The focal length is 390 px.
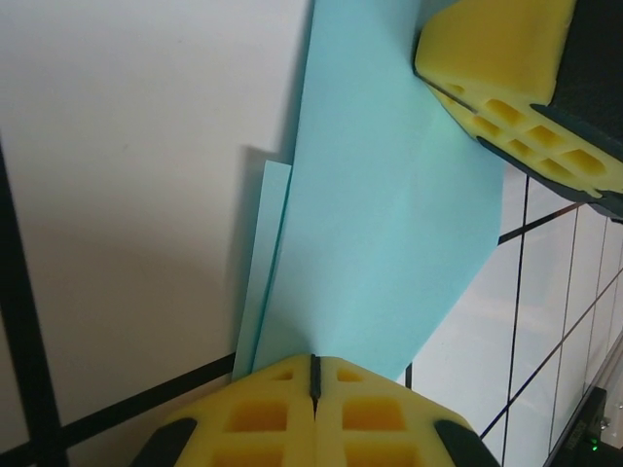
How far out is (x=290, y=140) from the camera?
3.29 inches

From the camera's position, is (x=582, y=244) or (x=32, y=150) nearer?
(x=32, y=150)

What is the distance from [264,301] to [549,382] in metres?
0.273

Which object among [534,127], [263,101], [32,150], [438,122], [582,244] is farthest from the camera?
[582,244]

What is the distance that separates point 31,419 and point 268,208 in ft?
0.173

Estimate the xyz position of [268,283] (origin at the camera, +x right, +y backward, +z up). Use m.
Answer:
(-0.009, -0.085, -0.010)

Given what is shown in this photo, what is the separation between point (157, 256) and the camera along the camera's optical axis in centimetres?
6.7

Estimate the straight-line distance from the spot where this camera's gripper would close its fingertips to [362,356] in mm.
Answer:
22

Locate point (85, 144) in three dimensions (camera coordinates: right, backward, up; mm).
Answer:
(-34, -57, 14)

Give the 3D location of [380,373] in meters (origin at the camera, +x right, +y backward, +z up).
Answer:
(0.022, -0.118, -0.042)

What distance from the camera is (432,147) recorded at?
0.121 meters

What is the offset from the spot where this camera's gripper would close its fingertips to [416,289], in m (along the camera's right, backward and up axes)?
(0.034, -0.033, 0.017)

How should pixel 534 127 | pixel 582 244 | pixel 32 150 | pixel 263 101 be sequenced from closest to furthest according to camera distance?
pixel 32 150 < pixel 263 101 < pixel 534 127 < pixel 582 244

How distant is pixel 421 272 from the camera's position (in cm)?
12.7

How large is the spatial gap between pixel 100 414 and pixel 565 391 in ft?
1.175

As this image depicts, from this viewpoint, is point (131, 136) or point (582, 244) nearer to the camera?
point (131, 136)

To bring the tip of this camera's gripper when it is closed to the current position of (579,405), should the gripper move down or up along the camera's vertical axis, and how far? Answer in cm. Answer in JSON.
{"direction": "down", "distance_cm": 12.7}

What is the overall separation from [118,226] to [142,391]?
3.0 cm

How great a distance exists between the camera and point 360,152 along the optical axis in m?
0.098

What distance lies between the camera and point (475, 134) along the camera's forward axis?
0.417ft

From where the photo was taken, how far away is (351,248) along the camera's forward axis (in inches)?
3.98

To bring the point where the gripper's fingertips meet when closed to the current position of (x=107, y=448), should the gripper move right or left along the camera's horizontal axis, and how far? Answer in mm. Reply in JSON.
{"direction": "left", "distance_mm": 36}

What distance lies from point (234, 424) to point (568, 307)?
0.291m

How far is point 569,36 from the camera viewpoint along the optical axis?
0.080 meters

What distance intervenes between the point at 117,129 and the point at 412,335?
0.107 m

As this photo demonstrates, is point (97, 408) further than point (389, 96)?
No

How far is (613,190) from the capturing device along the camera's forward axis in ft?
0.322
